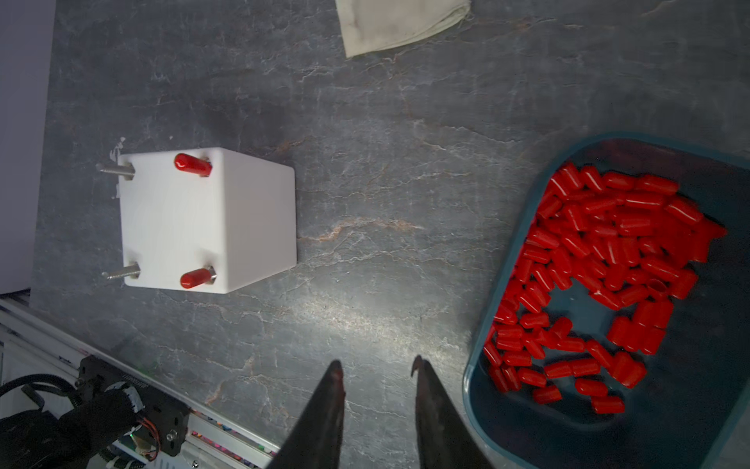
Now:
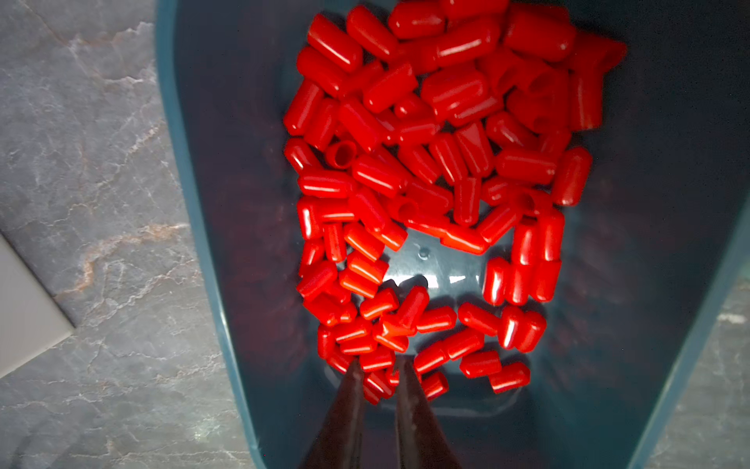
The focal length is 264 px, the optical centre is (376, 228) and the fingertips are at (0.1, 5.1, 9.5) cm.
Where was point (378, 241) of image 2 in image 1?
[554, 280]
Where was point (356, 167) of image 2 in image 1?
[565, 235]
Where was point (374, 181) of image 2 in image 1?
[574, 246]
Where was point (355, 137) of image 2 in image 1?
[572, 221]
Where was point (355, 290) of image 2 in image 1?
[526, 305]
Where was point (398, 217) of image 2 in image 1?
[578, 269]
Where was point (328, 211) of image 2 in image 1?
[530, 252]
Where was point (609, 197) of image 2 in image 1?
[703, 301]
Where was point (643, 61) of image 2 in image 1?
[735, 240]
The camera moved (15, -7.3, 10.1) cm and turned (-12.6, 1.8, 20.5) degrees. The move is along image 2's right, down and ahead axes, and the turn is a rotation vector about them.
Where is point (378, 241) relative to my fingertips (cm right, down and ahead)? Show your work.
In image 1: (554, 280)
Lens distortion: small
Without the rotation = (554, 280) rotated by (12.6, -1.8, -20.5) degrees = (540, 159)
Shift in x = 540 − 378 = 162 px
Pixels from centre = 540 − 376 = 164 px
Depth = (focal length × move right − pixels from centre × move ahead) ÷ shift = (264 × 15 − 164 × 10.1) ÷ 162 = (3960 − 1656.4) ÷ 162 = 2303.6 ÷ 162 = 14.2 cm
Right of the camera = (x − centre x) × depth ÷ focal length = (378 − 376) × 14.2 ÷ 264 = 0.1 cm
Down from the camera = (y − centre y) × depth ÷ focal length = (241 − 228) × 14.2 ÷ 264 = 0.7 cm
Offset = (right, down, depth) − fingertips = (0.1, 0.7, 14.2) − (0.1, 5.1, 9.5) = (0.0, -4.4, 4.7) cm
Between the fingers? no
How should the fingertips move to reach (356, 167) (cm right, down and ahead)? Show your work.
In image 1: (565, 235)
Lens distortion: small
Without the rotation = (565, 235) rotated by (12.6, -1.8, -20.5) degrees = (541, 110)
Shift in x = 541 − 356 = 185 px
Pixels from centre = 541 − 376 = 165 px
Depth = (focal length × move right − pixels from centre × move ahead) ÷ shift = (264 × 15 − 165 × 10.1) ÷ 185 = (3960 − 1666.5) ÷ 185 = 2293.5 ÷ 185 = 12.4 cm
Right of the camera ≈ -0.9 cm
Down from the camera ≈ -2.6 cm
Offset = (right, down, depth) − fingertips = (-0.9, -2.6, 12.4) − (0.1, 5.1, 9.5) = (-1.0, -7.7, 2.9) cm
Between the fingers? no
